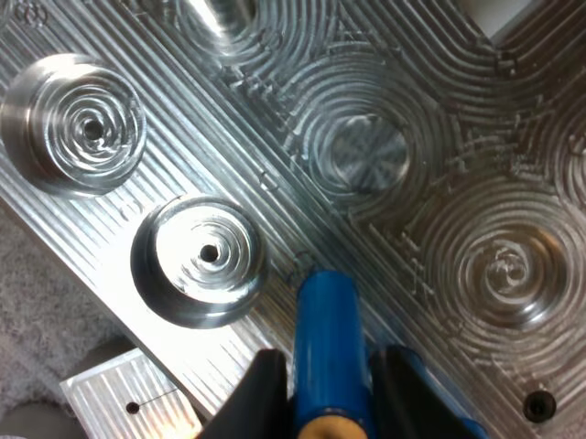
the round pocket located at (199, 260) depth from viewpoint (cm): 16.8
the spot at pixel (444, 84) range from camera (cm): 15.7
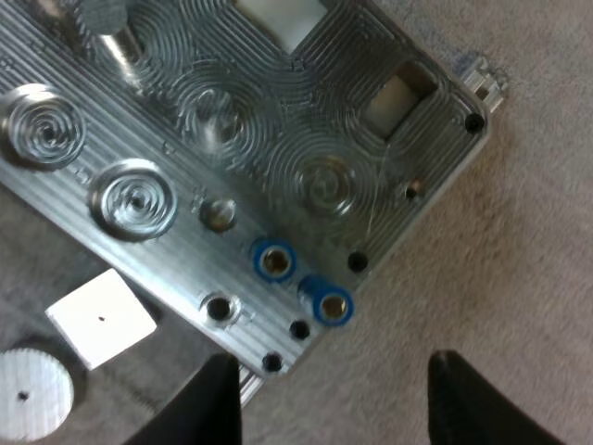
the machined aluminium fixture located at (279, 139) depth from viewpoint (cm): 27.3
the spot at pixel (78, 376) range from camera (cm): 31.2
